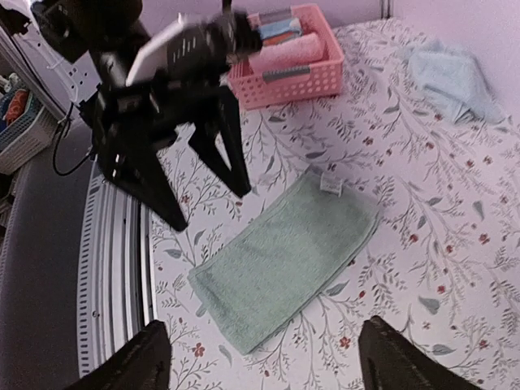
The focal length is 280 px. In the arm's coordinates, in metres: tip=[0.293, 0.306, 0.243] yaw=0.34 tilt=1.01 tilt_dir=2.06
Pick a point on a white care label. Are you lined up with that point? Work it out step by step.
White care label: pixel (331, 184)
Where the gripper would land if lowered straight down: (312, 340)
Gap right in the image ~ 0.046 m
Gap up in the image ~ 0.205 m
Image right, in the arm's axes = (cos(yaw), sin(yaw)) = (cos(0.34), sin(0.34)) = (0.943, 0.333)
Image up, in the arm's axes = (-sin(yaw), cos(yaw)) = (-0.333, 0.943)
Move = gap right * image right + gap up * image up = 0.046 * (0.943, 0.333) + 0.205 * (-0.333, 0.943) = (-0.025, 0.209) m
New position = tip + move = (0.293, 0.306) + (-0.025, 0.209) = (0.268, 0.515) m
Distance to move = sqrt((-0.025)**2 + 0.209**2) = 0.210 m
Lined up (within 0.02 m)? 0.210 >= 0.02, so no
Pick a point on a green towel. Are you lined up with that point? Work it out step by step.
Green towel: pixel (298, 245)
Where the gripper would land if lowered straight down: (312, 340)
Gap right in the image ~ -0.009 m
Gap up in the image ~ 0.122 m
Image right, in the arm's axes = (cos(yaw), sin(yaw)) = (cos(0.34), sin(0.34)) = (0.943, 0.333)
Image up, in the arm's axes = (-sin(yaw), cos(yaw)) = (-0.333, 0.943)
Move = gap right * image right + gap up * image up = -0.009 * (0.943, 0.333) + 0.122 * (-0.333, 0.943) = (-0.049, 0.112) m
New position = tip + move = (0.293, 0.306) + (-0.049, 0.112) = (0.244, 0.418) m
Distance to move = sqrt((-0.049)**2 + 0.112**2) = 0.122 m
Lined up (within 0.02 m)? 0.122 >= 0.02, so no
